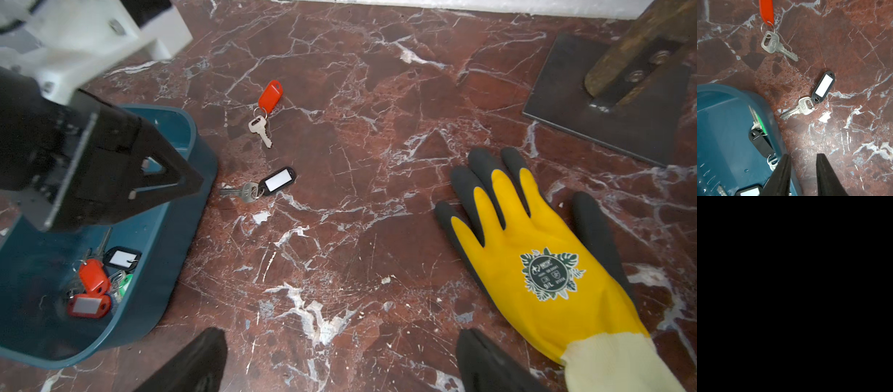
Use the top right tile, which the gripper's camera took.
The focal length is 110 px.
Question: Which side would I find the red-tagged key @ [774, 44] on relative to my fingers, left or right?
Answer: Left.

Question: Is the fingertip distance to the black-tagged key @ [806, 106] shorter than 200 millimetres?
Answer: Yes.

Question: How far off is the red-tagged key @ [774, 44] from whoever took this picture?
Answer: About 150 millimetres.

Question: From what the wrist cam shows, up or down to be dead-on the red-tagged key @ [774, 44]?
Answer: Up.

